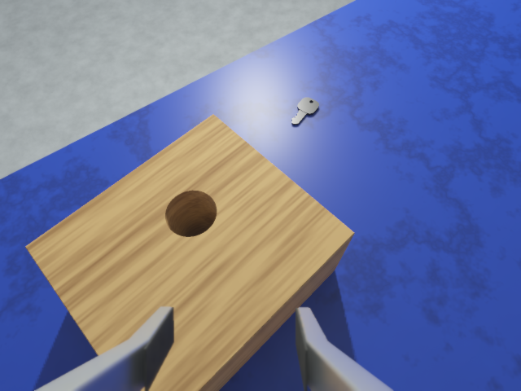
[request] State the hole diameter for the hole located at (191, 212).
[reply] 1.3 inches.
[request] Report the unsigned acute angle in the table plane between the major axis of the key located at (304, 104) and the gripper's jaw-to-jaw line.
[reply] 54°.
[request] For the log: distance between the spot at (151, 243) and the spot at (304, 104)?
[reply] 8.9 inches.
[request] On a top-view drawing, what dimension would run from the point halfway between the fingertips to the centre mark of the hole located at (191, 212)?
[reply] 3.5 inches.
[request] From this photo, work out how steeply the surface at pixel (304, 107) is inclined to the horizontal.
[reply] 2°.
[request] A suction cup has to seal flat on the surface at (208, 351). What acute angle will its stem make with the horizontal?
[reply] 90°.
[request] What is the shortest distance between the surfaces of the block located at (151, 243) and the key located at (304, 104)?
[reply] 3.3 inches.
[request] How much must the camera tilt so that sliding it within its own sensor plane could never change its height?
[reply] 29°.
